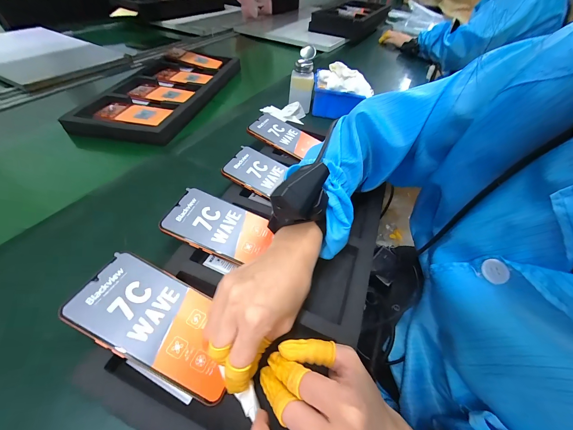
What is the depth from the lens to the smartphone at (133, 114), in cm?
51.6
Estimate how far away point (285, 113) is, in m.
0.548
